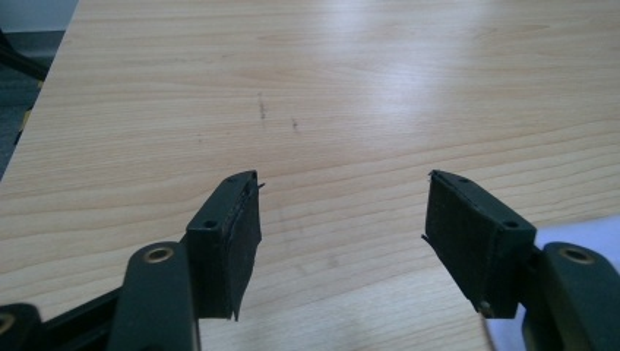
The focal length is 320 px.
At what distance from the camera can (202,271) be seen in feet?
0.233

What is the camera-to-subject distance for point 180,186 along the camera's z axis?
18.0 centimetres

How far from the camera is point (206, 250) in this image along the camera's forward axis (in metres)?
0.070

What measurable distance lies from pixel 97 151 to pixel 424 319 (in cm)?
20.5

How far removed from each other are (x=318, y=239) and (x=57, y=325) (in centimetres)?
12.0

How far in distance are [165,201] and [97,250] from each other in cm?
3.9

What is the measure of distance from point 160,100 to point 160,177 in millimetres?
72

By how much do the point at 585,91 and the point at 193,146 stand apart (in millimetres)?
329

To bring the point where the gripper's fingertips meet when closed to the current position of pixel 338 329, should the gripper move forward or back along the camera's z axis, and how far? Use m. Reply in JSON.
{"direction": "forward", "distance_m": 0.027}

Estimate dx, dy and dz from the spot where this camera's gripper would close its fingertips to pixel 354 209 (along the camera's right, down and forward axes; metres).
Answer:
(0.016, 0.012, 0.067)

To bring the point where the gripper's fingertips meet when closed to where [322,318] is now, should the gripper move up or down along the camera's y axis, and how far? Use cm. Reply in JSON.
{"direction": "down", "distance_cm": 5.7}

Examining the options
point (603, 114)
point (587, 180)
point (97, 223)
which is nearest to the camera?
point (97, 223)

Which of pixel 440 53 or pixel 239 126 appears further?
pixel 440 53

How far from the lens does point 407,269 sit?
160mm

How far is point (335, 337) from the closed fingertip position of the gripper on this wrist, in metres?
0.068

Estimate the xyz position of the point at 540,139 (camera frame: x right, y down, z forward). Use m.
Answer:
(0.169, -0.027, 0.231)

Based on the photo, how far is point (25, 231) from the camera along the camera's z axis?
0.514ft

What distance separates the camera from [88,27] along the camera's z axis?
0.906 ft

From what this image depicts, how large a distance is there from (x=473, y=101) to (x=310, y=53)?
5.56 inches

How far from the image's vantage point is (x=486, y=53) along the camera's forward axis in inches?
11.97

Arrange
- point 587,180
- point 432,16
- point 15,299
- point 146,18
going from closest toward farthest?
point 15,299, point 587,180, point 146,18, point 432,16

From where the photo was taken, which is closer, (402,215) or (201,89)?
(402,215)

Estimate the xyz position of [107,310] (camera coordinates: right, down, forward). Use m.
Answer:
(-0.040, 0.027, 0.062)

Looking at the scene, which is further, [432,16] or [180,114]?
[432,16]

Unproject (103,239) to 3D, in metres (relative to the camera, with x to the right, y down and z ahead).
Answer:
(-0.103, 0.032, 0.157)

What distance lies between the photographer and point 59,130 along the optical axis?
0.199m

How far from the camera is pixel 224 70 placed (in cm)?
25.2
